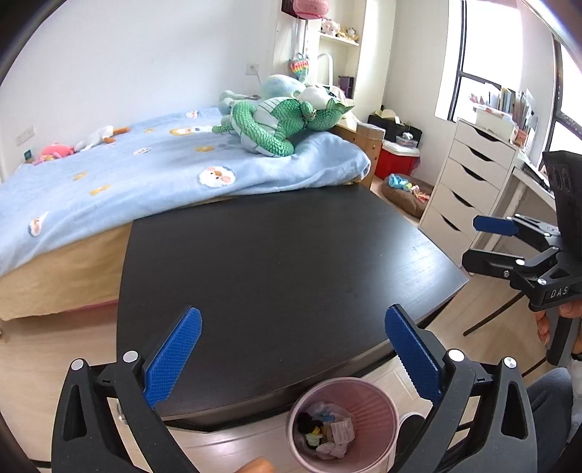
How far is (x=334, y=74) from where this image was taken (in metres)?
1.353

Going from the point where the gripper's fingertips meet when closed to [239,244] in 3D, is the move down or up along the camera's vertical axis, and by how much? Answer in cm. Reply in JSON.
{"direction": "up", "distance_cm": 3.9}

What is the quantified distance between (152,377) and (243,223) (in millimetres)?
368

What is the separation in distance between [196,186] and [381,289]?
416 mm

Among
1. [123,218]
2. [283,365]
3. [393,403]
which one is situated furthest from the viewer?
[123,218]

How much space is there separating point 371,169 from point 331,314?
491mm

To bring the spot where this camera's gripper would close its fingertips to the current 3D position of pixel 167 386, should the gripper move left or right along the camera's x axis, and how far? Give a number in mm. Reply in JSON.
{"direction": "left", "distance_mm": 51}

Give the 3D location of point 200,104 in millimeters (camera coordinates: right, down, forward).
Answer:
(-621, -943, 1172)

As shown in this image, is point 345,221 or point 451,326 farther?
point 451,326

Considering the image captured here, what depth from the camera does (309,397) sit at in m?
0.356

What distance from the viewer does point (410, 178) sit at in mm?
1486

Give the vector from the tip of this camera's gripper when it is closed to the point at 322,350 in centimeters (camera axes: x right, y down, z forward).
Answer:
(3.3, 8.6, 10.9)

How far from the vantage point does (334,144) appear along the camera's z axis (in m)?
0.593

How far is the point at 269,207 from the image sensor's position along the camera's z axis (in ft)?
1.507

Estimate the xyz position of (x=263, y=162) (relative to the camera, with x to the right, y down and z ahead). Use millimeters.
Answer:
(-73, -205, 511)

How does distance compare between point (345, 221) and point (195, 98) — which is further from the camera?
point (195, 98)

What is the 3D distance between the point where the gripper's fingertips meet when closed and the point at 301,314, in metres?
0.154

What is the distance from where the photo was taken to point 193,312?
0.101 meters

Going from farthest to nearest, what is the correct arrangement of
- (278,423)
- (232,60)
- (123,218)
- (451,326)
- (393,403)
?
1. (232,60)
2. (451,326)
3. (278,423)
4. (123,218)
5. (393,403)

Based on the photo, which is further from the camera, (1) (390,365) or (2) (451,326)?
(2) (451,326)

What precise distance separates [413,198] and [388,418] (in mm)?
1265

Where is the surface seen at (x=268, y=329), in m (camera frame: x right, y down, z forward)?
(-0.030, 0.099, 0.255)

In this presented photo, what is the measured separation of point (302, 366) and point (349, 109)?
0.687 metres

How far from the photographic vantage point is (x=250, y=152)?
606mm

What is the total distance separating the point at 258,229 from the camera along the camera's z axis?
0.401 meters

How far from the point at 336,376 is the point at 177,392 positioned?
1.003 ft

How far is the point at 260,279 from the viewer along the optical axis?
31.4 centimetres
